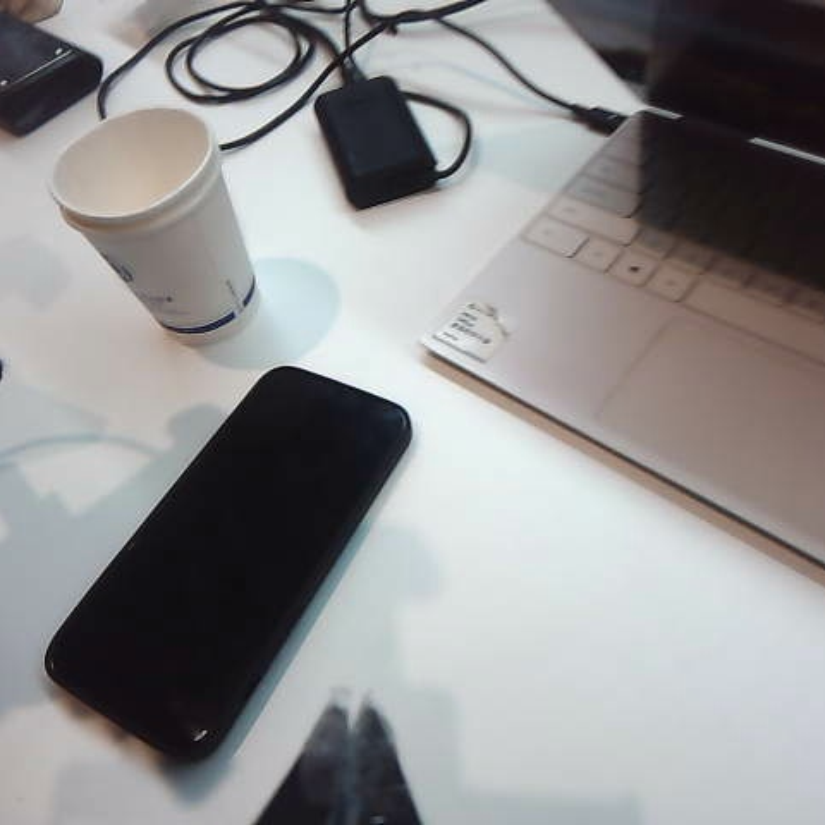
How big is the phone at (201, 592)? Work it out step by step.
Physical size ≈ 16.1 cm
Edge pixels: (117, 722), (337, 382)
Size in pixels = √((337 − 117)² + (722 − 382)²) = 405 px
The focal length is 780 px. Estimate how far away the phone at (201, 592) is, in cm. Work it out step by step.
Depth = focal length × physical size / size in pixels = 780 × 16.1 / 405 = 31.0 cm
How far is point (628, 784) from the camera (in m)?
0.253
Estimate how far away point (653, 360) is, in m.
0.343
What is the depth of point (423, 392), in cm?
35.8
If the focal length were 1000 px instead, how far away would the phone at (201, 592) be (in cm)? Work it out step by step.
Depth = focal length × physical size / size in pixels = 1000 × 16.1 / 405 = 39.8 cm
